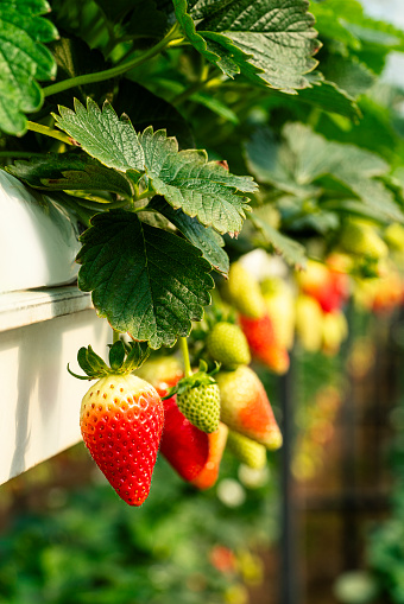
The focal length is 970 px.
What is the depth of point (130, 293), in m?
0.339
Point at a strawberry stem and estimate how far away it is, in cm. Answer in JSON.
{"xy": [185, 357], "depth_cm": 39.0}
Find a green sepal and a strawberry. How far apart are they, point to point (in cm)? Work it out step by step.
Green sepal: pixel (117, 360), depth ≈ 35.4 cm
Strawberry: pixel (121, 423), depth ≈ 35.4 cm
Difference in the image plane ≈ 2.3 cm
Depth difference = 35.4 − 35.4 = 0.0 cm
Distance = √(difference in the image plane² + depth difference²) = √(2.3² + 0.0²) = 2.3 cm
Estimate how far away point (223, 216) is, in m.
0.321
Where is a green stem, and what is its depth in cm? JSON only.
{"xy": [118, 69], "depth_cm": 35.9}
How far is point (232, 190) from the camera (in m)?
0.330
